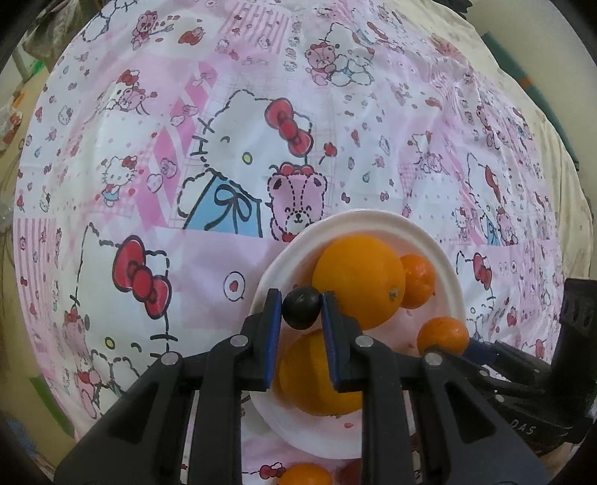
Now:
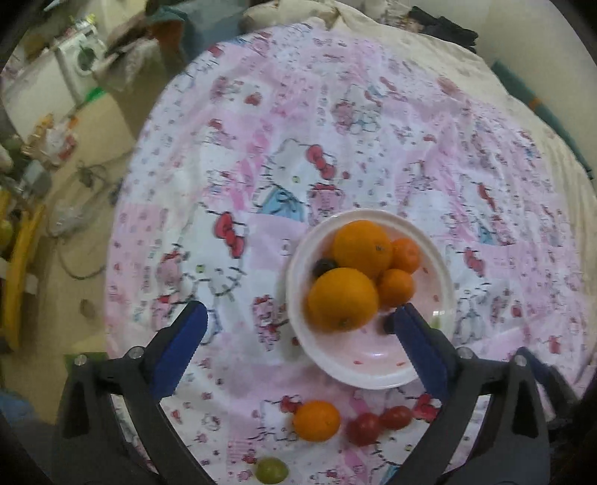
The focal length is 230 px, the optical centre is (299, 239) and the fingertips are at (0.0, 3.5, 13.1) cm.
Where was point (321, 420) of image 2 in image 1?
out of view
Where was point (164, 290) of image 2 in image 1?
[80, 364]
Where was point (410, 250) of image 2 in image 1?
[425, 275]
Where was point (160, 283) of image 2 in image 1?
[72, 352]
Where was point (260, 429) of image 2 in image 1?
out of view
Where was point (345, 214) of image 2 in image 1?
[333, 220]
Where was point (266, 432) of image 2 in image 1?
out of view
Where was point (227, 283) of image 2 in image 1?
[153, 362]
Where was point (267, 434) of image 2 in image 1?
out of view
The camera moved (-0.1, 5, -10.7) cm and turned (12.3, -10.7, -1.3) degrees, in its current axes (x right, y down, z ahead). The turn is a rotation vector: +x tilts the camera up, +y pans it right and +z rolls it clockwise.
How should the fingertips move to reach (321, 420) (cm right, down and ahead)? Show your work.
In image 1: out of view, so can't triangulate
Depth by eye: about 15.5 cm
Right of the camera: about 1.9 cm
Down from the camera: about 15.9 cm
Offset = (right, down, depth) - fingertips = (1.9, 15.9, 15.5) - (0.0, 3.5, 13.1) = (1.9, 12.4, 2.4) cm
Would the fingertips close on that exact spot? no
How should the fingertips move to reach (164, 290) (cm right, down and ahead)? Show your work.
In image 1: (80, 364)
Lens distortion: too large to triangulate
Depth by eye: about 19.6 cm
Right of the camera: about -13.4 cm
Down from the camera: about 5.1 cm
Offset = (right, down, depth) - fingertips = (-13.4, 5.1, 19.6) - (0.0, 3.5, 13.1) = (-13.4, 1.6, 6.5) cm
Would the fingertips close on that exact spot? no
